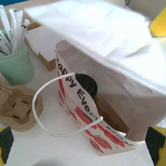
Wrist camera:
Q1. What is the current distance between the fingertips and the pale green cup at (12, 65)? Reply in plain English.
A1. It's 352 mm.

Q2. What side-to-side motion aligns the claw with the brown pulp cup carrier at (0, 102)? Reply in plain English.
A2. Estimate: 197 mm to the left.

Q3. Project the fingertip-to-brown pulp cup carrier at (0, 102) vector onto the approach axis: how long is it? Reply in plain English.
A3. Something like 218 mm.

